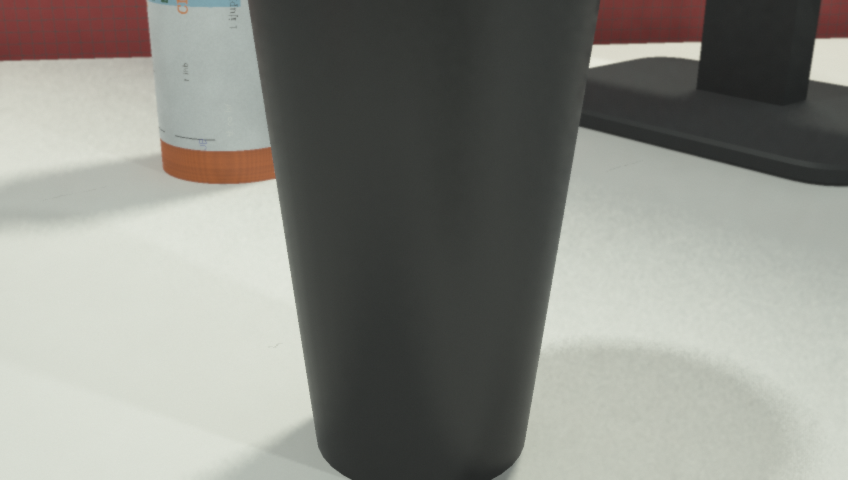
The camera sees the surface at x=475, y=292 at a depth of 19.5 cm.
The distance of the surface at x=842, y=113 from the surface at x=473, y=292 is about 38.7 cm.
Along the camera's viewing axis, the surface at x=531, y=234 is 19.7 cm out.
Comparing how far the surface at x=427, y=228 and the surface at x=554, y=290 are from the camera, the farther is the surface at x=554, y=290.
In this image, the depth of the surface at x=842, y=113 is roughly 51.0 cm.
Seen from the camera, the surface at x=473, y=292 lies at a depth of 19.5 cm.
